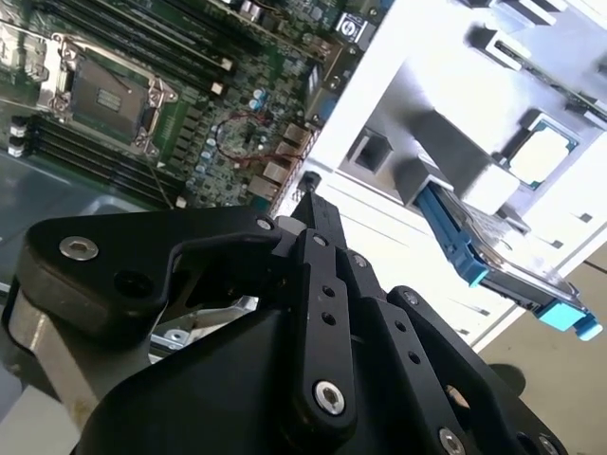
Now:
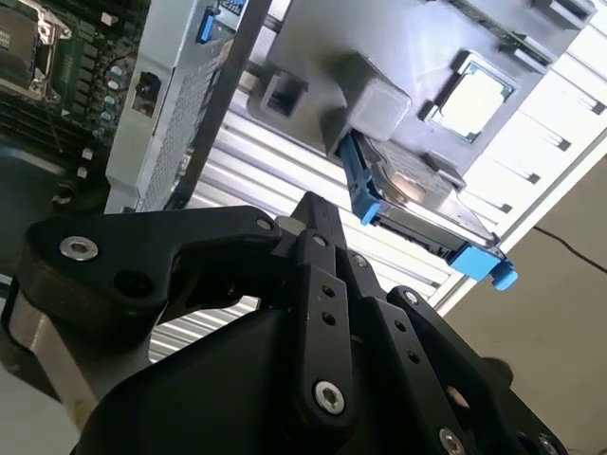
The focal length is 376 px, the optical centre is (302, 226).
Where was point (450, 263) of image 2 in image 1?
[538, 316]
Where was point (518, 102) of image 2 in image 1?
[579, 154]
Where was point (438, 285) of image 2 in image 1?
[487, 313]
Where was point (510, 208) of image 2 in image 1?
[561, 244]
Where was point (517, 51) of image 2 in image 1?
[586, 113]
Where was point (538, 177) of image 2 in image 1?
[590, 217]
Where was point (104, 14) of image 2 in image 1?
[215, 84]
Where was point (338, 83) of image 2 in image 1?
[414, 138]
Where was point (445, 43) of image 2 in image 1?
[516, 102]
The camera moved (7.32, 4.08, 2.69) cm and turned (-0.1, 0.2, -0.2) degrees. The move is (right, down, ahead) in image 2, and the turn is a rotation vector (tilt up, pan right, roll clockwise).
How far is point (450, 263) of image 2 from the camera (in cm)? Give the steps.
Same point in image 1: (538, 316)
Lens distortion: small
With the camera's turn undone = (538, 316) rotated by (0.1, -0.2, 0.2) degrees = (536, 316)
Parallax in x = 536 - 450 = 86 px
Pixels from centre = 536 - 302 = 234 px
Depth = (focal length · move right - pixels from centre · move ahead) / parallax = (376 · 7.32 - 234 · 2.69) / 86 = (2752.32 - 629.46) / 86 = 2122.86 / 86 = 24.7 cm
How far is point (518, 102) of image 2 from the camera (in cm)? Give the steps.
Same point in image 1: (579, 154)
Lens distortion: small
With the camera's turn undone = (579, 154) rotated by (0.1, -0.2, 0.2) degrees = (577, 154)
Parallax in x = 577 - 518 = 59 px
Pixels from centre = 577 - 302 = 275 px
Depth = (focal length · move right - pixels from centre · move ahead) / parallax = (376 · 7.32 - 275 · 2.69) / 59 = (2752.32 - 739.75) / 59 = 2012.57 / 59 = 34.1 cm
